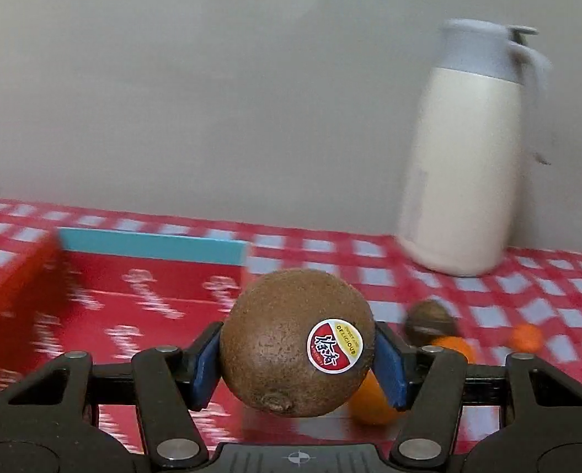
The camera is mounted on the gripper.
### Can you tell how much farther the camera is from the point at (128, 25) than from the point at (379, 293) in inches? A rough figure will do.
approximately 3 in

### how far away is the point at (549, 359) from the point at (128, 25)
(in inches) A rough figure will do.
approximately 22 in

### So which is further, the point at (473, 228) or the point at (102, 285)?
the point at (473, 228)

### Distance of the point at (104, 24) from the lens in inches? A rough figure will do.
approximately 17 in

